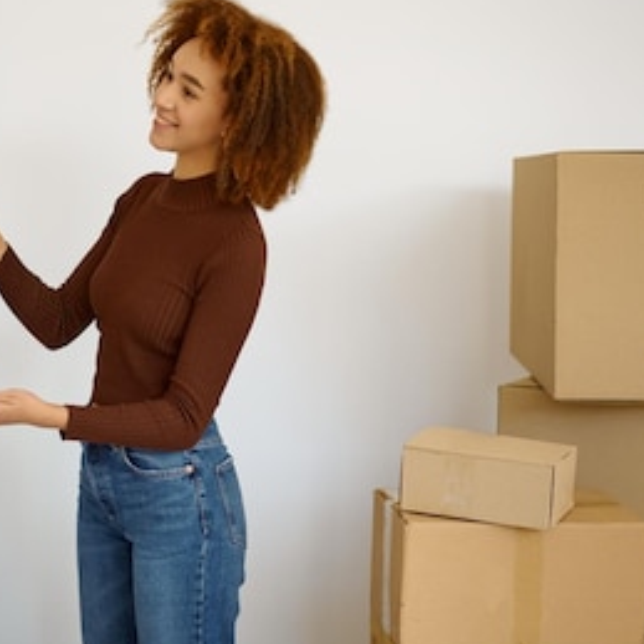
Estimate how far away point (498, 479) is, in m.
2.117
